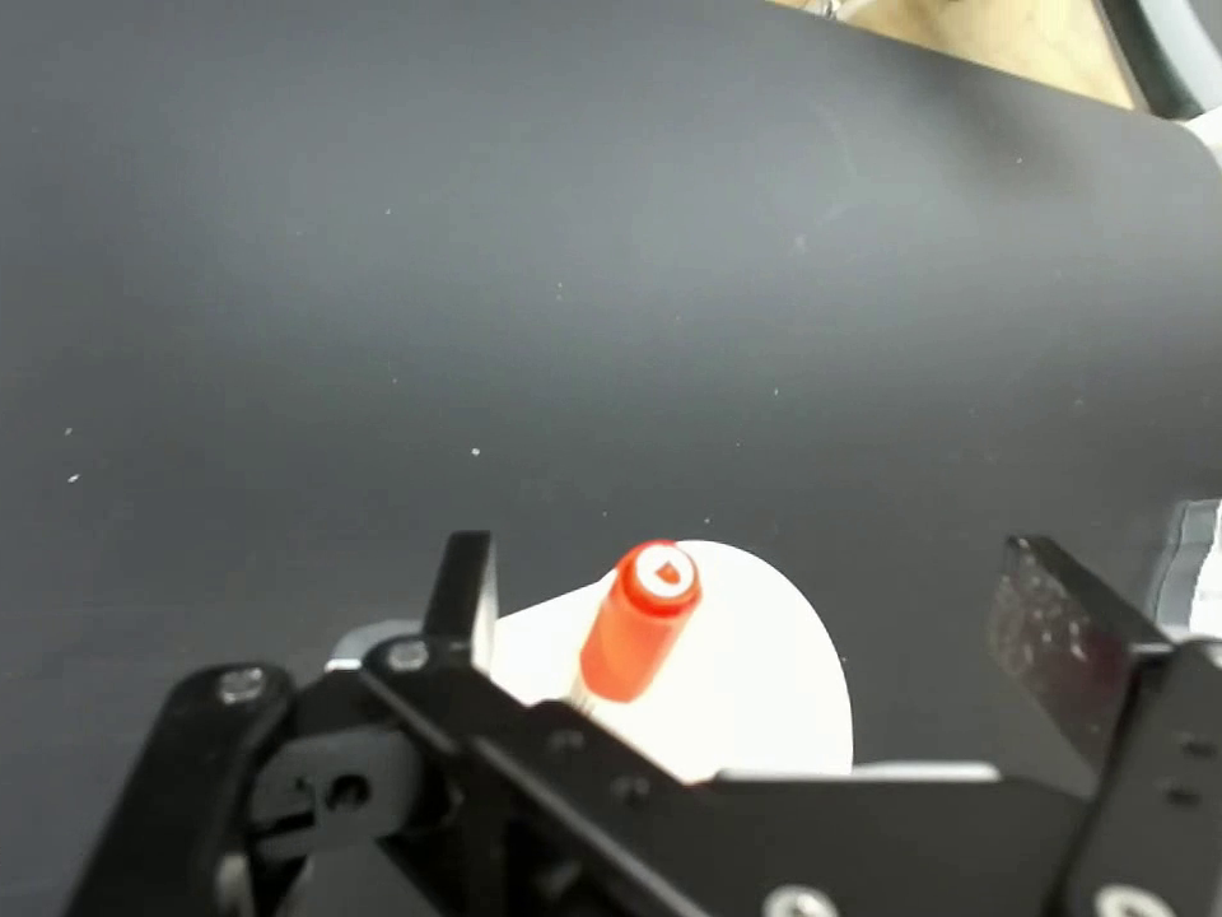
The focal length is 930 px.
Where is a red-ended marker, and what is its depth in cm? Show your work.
Pixel: (634, 632)
Endpoints: (602, 602), (677, 640)
Size in pixels = √((677 − 602)² + (640 − 602)²) = 84 px
Actual size ≈ 1.7 cm
Distance = focal length × actual size ÷ size in pixels = 930 × 1.7 ÷ 84 = 18.8 cm
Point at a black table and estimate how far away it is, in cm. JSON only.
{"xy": [393, 319], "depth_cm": 31.0}
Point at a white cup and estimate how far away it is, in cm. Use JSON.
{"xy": [768, 674], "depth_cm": 22.8}
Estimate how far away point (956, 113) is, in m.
0.498
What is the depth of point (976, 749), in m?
0.420
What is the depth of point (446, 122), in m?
0.334
